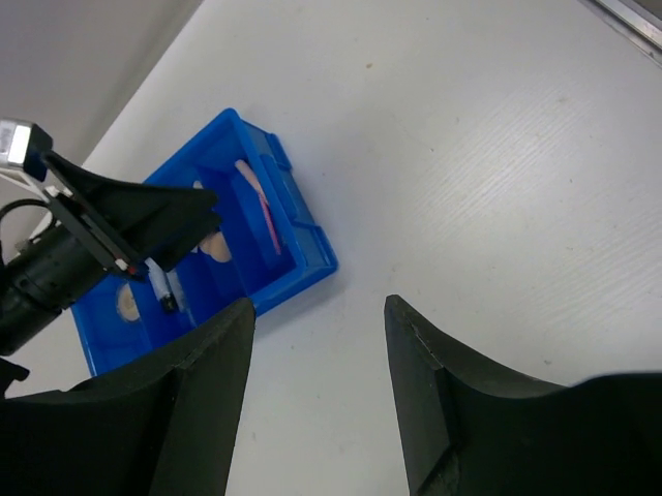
For this image, is the camera closer to the surface at (487, 171) or not, when compared with the surface at (208, 103)?
A. Yes
B. No
A
What's the depth to the surface at (149, 62)?
A. 5.9 cm
B. 27.8 cm
C. 60.3 cm
D. 12.9 cm
C
How far back from the lens is the surface at (188, 196)?
A. 32.3 cm
B. 16.4 cm
C. 63.5 cm
A
Which object lies further away from the lens, the surface at (454, 323) or the surface at (497, 450)?
A. the surface at (454, 323)
B. the surface at (497, 450)
A
distance camera the surface at (385, 469)
A. 25.5 cm
B. 42.5 cm
C. 70.8 cm
B
